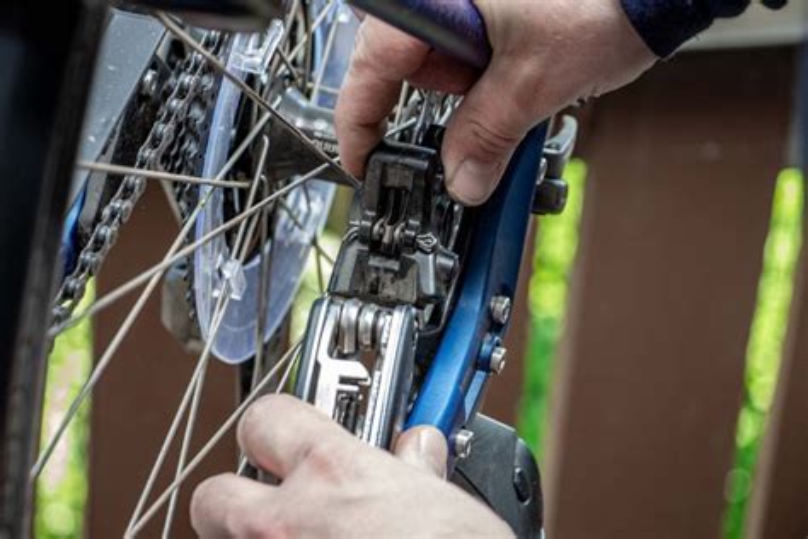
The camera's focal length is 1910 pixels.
Width-wise, the black metal part at (399, 232) comes in at 38mm.
In reality, the bicycle frame tube at (476, 297) is 20mm wide.
The estimated distance from the black metal part at (399, 232) to the bicycle spoke at (133, 312) is 138mm.
